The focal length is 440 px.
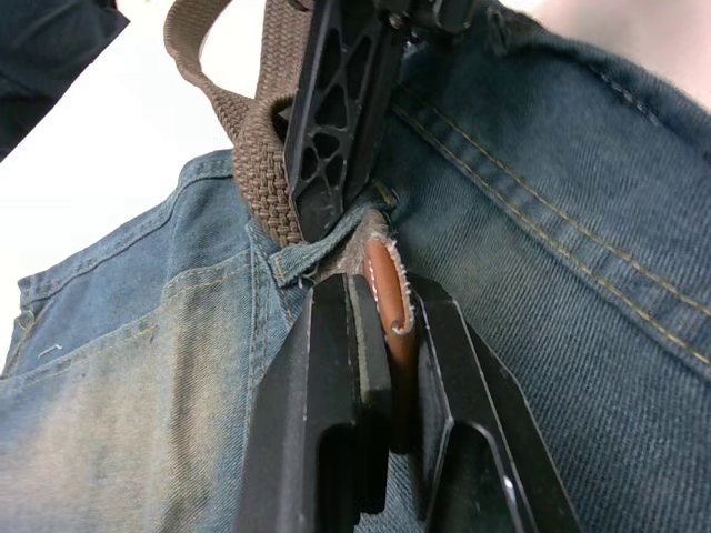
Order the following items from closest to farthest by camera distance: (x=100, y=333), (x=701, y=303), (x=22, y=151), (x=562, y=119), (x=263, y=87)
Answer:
1. (x=701, y=303)
2. (x=562, y=119)
3. (x=263, y=87)
4. (x=100, y=333)
5. (x=22, y=151)

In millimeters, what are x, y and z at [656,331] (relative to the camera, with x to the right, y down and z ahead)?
(60, 13, 84)

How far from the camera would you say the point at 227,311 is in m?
0.155

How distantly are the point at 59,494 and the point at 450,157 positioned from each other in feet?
0.686

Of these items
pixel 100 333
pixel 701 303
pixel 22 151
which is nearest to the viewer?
pixel 701 303

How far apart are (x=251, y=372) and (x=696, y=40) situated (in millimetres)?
157

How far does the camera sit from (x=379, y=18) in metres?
0.106

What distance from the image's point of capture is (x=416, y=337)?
68 mm

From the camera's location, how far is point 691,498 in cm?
7.3

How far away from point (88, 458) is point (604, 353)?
0.199 m

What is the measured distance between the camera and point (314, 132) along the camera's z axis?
117 millimetres

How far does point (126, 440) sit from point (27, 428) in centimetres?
9.7

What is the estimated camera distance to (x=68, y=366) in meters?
0.226

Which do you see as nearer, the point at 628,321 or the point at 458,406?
the point at 458,406

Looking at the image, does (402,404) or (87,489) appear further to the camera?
(87,489)

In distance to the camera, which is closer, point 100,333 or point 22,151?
point 100,333

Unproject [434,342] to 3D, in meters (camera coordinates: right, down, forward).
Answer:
(0.012, 0.011, 0.065)

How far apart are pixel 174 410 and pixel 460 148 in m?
0.129

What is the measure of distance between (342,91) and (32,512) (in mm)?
221

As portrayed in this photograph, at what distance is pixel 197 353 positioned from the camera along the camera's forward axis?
154 millimetres

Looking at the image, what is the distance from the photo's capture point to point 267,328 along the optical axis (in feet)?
0.461

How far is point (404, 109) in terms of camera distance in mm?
141

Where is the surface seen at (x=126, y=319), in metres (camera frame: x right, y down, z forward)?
(-0.109, 0.026, 0.208)
